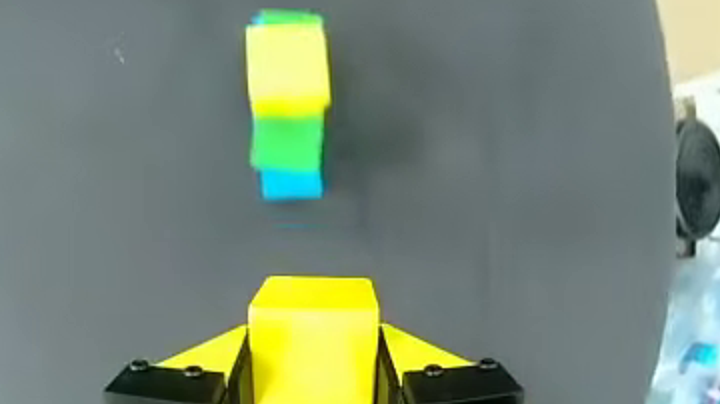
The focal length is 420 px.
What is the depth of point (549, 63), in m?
0.275
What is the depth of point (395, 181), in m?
0.255
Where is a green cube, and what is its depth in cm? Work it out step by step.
Location: (287, 143)
Opposite edges: (253, 144), (321, 144)
Apparent span = 321 - 253 = 68 px
Actual span ≈ 3.0 cm
Depth = focal length × actual span / apparent span = 420 × 3.0 / 68 = 18.5 cm
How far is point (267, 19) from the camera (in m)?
0.192
